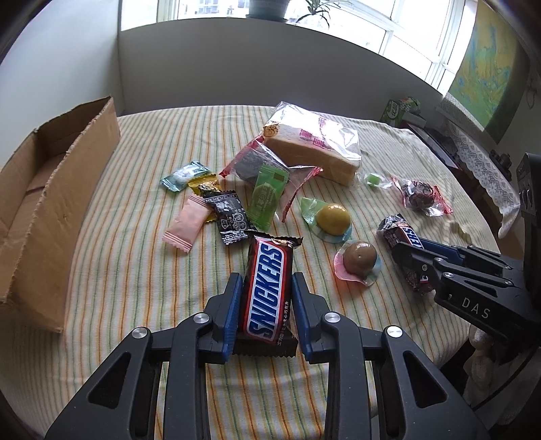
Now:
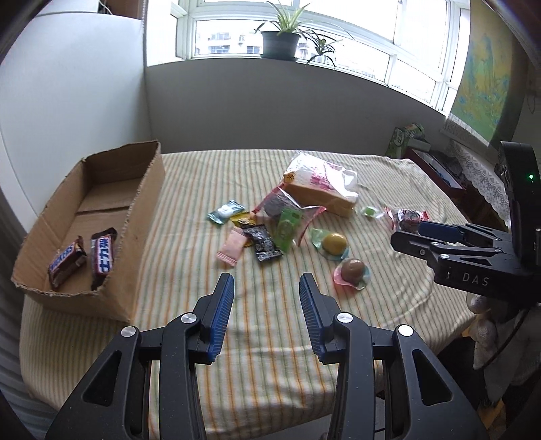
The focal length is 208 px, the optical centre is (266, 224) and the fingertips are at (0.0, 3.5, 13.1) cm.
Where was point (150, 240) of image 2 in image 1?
[88, 219]
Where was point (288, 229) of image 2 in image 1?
[268, 197]
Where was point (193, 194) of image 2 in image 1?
[148, 157]
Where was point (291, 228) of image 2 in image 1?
[272, 196]
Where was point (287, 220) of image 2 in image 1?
[267, 184]
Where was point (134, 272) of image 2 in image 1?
[63, 265]
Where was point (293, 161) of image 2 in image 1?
[277, 112]
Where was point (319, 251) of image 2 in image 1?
[312, 230]
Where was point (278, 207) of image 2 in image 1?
[254, 166]
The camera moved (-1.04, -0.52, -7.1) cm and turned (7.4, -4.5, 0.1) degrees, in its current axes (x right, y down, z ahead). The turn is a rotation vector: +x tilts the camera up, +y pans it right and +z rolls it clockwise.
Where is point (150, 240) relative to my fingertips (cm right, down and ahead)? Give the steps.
Match in image 1: (88, 219)
Lens distortion: too large to triangulate
Estimated depth ≈ 21.8 cm
Right of the camera ≈ -13.7 cm
Down from the camera ≈ 1.9 cm
Offset = (right, down, depth) - fingertips = (-13.7, 1.9, 21.8) - (0.0, 3.5, 13.1) = (-13.7, -1.6, 8.7) cm
Is that point where the fingertips would close? no
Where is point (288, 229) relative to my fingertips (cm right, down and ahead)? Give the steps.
Match in image 1: (268, 197)
Lens distortion: small
With the camera's turn undone = (268, 197) rotated by (-7.4, 4.5, -0.1) degrees = (284, 224)
Disparity in y = 224 - 229 = -5 px, too small to triangulate
Estimated depth ≈ 22.1 cm
Right of the camera = (x - centre x) * depth / focal length = (288 - 266) * 22.1 / 208 = 2.3 cm
Down from the camera = (y - centre y) * depth / focal length = (229 - 224) * 22.1 / 208 = 0.5 cm
Offset = (right, down, depth) - fingertips = (2.3, 0.5, 22.1) - (0.0, 3.5, 13.1) = (2.3, -3.0, 9.0) cm
Is that point where the fingertips would close? no
